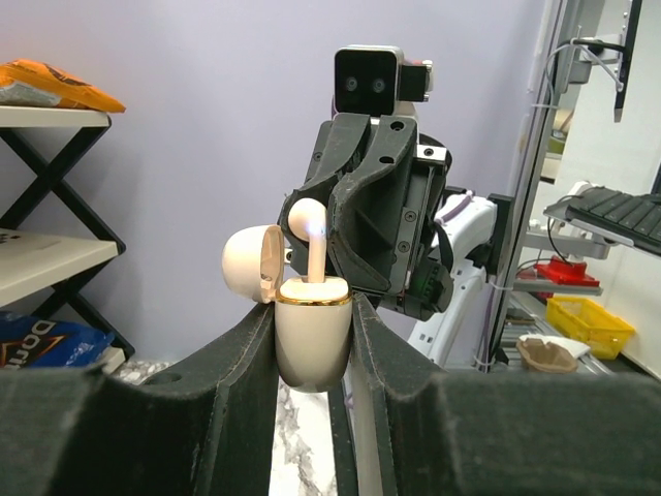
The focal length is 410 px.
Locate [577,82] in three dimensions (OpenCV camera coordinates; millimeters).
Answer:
(401, -280, 656)

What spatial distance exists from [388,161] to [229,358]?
0.508ft

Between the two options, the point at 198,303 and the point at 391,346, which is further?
the point at 198,303

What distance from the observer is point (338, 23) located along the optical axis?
645mm

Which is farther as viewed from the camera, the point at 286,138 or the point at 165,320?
the point at 165,320

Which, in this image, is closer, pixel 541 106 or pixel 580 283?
pixel 541 106

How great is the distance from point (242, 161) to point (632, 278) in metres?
2.460

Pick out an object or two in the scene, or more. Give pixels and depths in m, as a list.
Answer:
- cream charging case (310, 351): 0.092 m

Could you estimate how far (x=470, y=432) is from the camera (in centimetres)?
3.2

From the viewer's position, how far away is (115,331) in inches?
29.25

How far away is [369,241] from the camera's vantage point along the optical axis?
0.207 m

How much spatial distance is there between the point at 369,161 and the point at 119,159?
2.028ft

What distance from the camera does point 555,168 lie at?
294.0 centimetres

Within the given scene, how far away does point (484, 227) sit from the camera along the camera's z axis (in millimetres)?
514

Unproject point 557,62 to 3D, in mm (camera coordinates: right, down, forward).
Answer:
(356, -302, 636)

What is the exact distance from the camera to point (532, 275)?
1.323 meters

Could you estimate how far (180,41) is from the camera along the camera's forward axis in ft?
2.090

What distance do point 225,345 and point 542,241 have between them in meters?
0.771
